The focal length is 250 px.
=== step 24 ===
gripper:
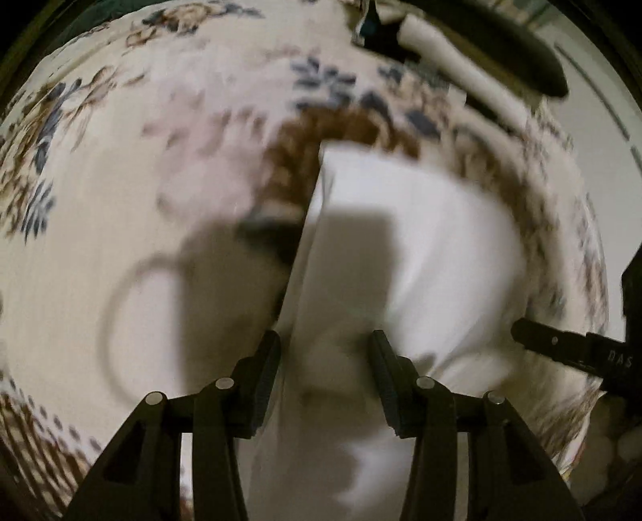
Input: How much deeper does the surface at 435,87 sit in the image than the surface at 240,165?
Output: 7.9 cm.
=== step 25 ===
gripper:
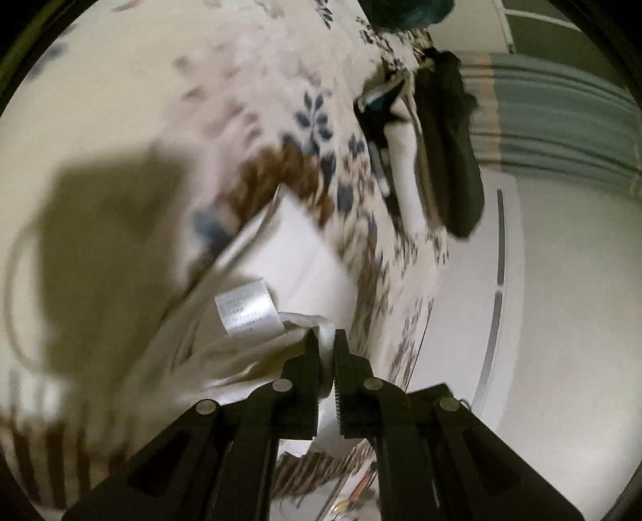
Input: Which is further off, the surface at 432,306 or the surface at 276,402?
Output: The surface at 432,306.
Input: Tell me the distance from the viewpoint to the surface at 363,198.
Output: 36.4 cm.
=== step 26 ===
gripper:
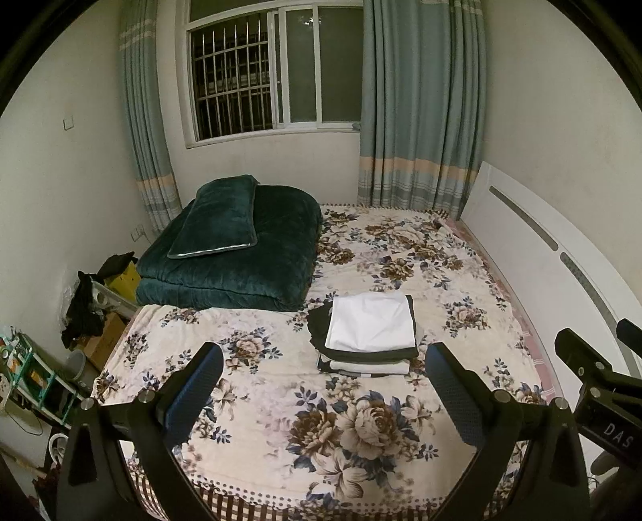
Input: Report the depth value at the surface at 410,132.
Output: 140.2 cm.
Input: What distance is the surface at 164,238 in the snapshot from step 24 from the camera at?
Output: 15.6 cm.
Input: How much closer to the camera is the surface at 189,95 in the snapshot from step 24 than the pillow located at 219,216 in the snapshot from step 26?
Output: 86.5 cm.
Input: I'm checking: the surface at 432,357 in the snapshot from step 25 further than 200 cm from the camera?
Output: No.
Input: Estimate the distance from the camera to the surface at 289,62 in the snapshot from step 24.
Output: 22.2 cm.
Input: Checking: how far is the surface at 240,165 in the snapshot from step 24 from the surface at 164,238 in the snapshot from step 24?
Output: 8.5 cm.
